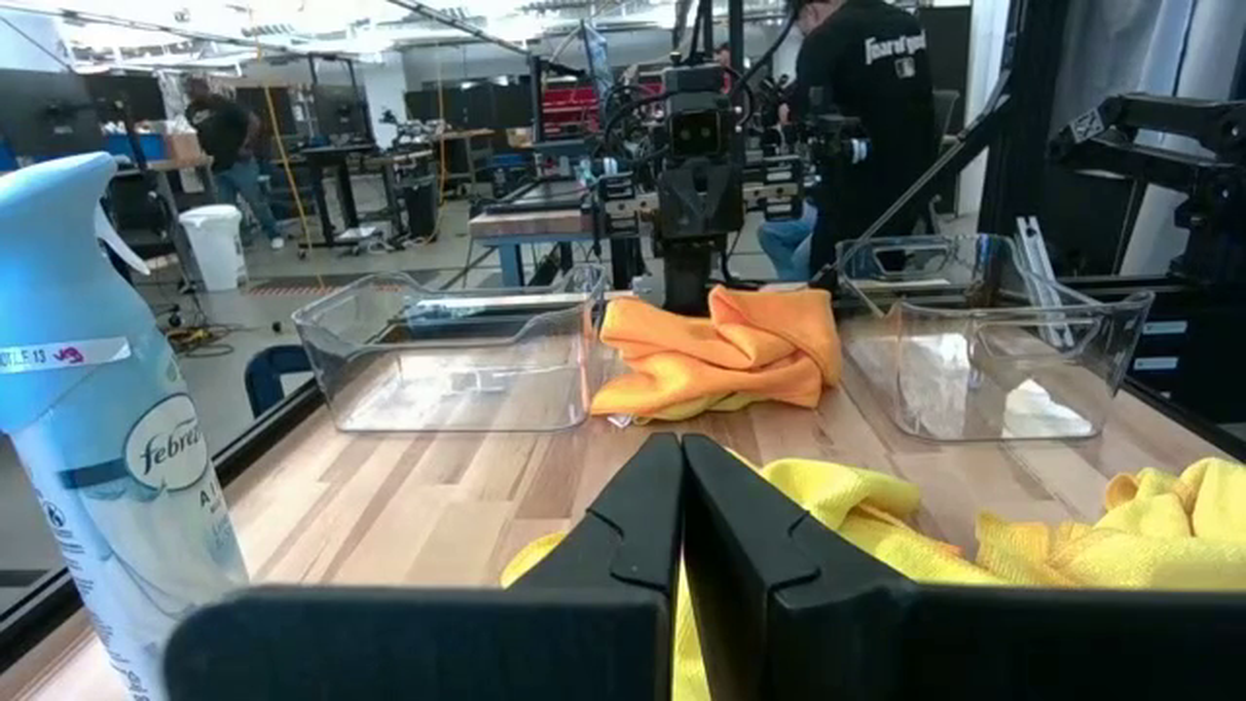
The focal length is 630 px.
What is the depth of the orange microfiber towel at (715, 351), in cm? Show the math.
True size ≈ 18.0 cm
Edges: (626, 360), (837, 339)
Size in pixels = sqrt((837 - 626)^2 + (360 - 339)^2) = 212 px
Depth = focal length * true size / size in pixels = 630 * 18.0 / 212 = 53.5 cm
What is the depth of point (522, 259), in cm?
198.6
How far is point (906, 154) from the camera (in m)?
1.62
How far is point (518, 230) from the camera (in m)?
1.84
